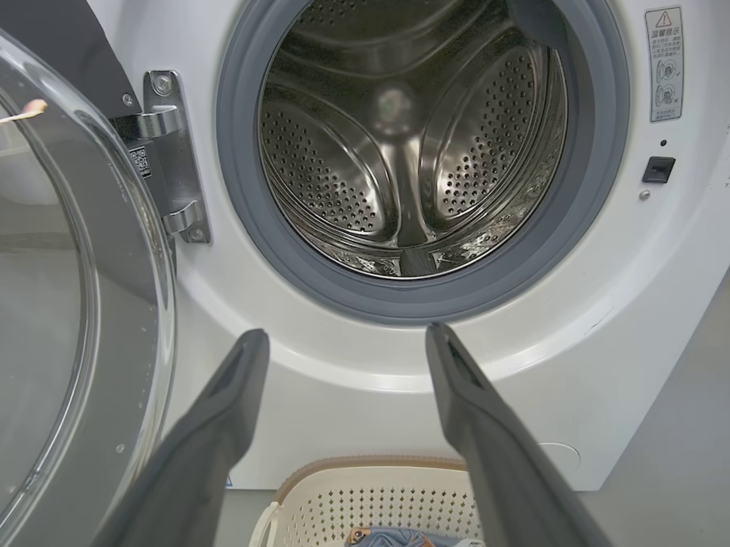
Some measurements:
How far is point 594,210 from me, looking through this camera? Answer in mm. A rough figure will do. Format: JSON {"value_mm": 332}
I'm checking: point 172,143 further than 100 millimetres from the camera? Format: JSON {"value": true}
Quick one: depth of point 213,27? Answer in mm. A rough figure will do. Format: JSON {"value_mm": 255}
